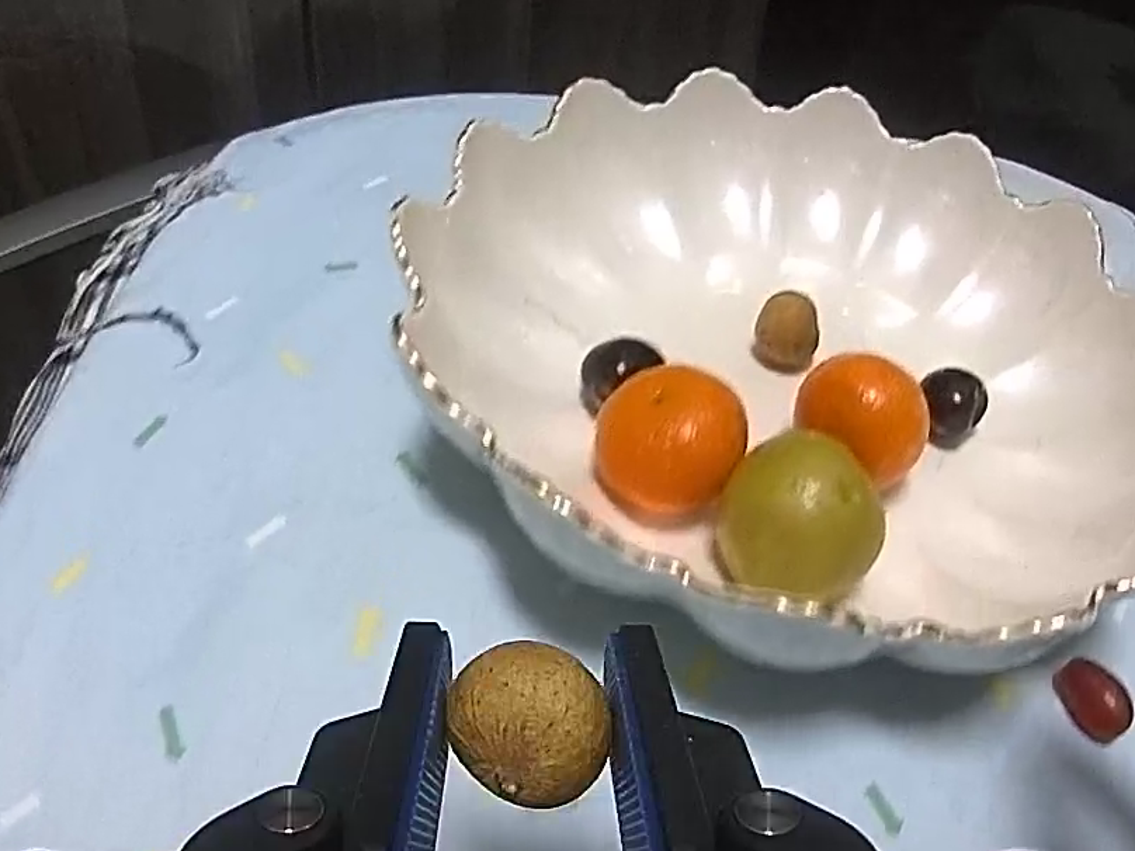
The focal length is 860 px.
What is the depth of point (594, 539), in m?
0.185
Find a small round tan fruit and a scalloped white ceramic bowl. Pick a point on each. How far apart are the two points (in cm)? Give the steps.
Small round tan fruit: pixel (524, 715), depth ≈ 10.3 cm
Scalloped white ceramic bowl: pixel (658, 221), depth ≈ 35.4 cm
Difference in the image plane ≈ 13.7 cm
Depth difference = 35.4 - 10.3 = 25.1 cm
Straight-line distance = √(difference in the image plane² + depth difference²) = √(13.7² + 25.1²) = 28.6 cm
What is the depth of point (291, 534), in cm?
26.0
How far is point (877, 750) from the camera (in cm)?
21.6
